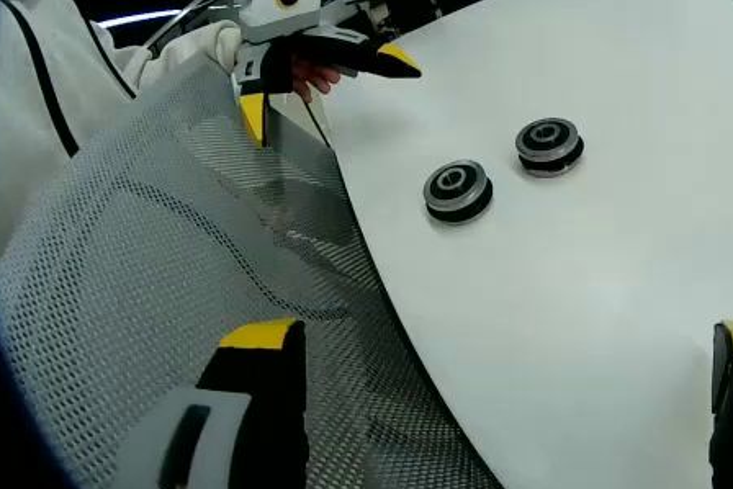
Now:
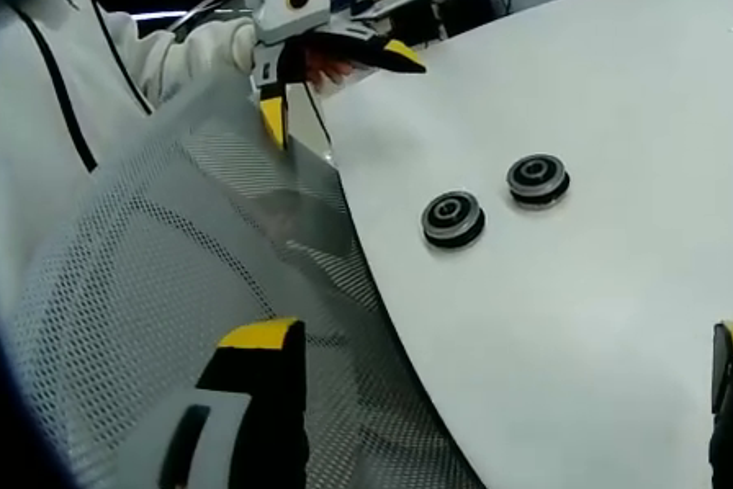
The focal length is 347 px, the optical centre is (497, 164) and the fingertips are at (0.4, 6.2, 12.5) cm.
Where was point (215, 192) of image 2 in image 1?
[205, 174]
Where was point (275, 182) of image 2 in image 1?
[270, 170]
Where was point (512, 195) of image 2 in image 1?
[522, 161]
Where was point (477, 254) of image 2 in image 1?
[483, 227]
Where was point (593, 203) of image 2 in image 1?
[608, 168]
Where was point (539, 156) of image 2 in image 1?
[549, 119]
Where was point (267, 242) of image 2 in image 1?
[264, 228]
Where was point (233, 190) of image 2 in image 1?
[224, 175]
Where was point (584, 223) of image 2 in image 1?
[601, 189]
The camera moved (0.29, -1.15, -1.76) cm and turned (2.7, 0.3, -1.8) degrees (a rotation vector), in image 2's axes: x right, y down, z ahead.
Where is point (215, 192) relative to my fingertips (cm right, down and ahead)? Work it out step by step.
Match in image 1: (205, 174)
Lens distortion: too large to triangulate
Depth ~ 18.3 cm
Right of the camera ~ -19.8 cm
Down from the camera ~ 1.9 cm
Offset = (right, down, depth) - fingertips = (-19.8, 1.9, 18.3) - (0.4, 6.2, 12.5) = (-20.2, -4.3, 5.8) cm
Between the fingers? no
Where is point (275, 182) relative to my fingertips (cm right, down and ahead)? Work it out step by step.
Match in image 1: (270, 170)
Lens distortion: too large to triangulate
Depth ~ 26.1 cm
Right of the camera ~ -19.6 cm
Down from the camera ~ 1.5 cm
Offset = (right, down, depth) - fingertips = (-19.6, 1.5, 26.1) - (0.4, 6.2, 12.5) = (-20.0, -4.7, 13.6) cm
Between the fingers? no
